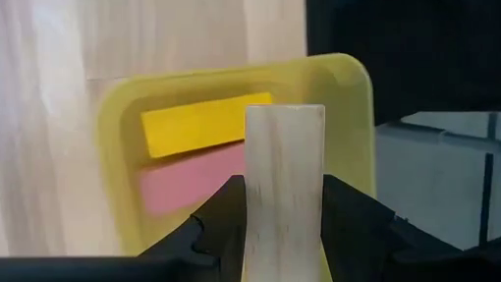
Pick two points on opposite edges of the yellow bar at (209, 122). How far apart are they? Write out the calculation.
Physical size ~ 2.6 cm
Endpoints: (205, 102), (214, 146)
Size in pixels = sqrt((214 - 205)**2 + (146 - 102)**2) = 45 px
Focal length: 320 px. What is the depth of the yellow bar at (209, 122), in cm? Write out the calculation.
Depth = focal length * physical size / size in pixels = 320 * 2.6 / 45 = 18.5 cm
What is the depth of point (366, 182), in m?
0.168
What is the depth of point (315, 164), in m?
0.096
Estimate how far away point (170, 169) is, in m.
0.185
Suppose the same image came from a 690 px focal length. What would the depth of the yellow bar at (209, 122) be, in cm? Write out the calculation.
Depth = focal length * physical size / size in pixels = 690 * 2.6 / 45 = 39.9 cm
